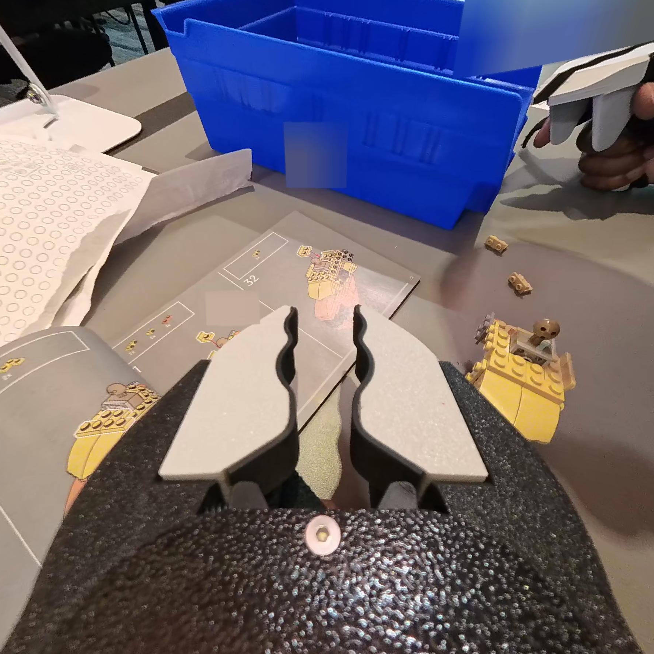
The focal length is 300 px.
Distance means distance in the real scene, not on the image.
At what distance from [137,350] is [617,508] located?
27.6 cm

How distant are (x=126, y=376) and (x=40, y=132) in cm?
34.3

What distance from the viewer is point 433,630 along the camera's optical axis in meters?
0.039

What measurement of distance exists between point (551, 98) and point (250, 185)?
252mm

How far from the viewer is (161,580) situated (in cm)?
4.3

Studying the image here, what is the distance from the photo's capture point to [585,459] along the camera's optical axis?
160mm

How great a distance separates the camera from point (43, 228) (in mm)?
196

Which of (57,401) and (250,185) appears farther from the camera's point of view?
(250,185)

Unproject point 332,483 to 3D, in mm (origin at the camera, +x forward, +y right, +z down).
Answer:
(149, 3, 80)

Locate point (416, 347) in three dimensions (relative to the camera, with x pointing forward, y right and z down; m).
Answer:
(0.100, 0.030, 0.007)

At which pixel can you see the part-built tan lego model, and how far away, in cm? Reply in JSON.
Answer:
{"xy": [520, 378], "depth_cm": 13.0}

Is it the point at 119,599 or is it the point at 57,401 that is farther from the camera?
the point at 57,401

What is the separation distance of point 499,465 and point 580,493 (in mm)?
139

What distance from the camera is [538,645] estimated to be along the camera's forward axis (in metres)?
0.038

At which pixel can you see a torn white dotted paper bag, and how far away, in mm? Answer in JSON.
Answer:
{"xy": [32, 229], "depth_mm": 193}

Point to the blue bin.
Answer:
[356, 115]

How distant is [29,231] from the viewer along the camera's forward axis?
7.57 inches

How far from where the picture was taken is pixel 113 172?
251mm

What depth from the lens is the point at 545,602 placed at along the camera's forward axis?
0.136ft

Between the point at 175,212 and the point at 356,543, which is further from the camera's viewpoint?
the point at 175,212

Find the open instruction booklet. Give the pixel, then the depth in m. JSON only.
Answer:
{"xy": [375, 286], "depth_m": 0.219}
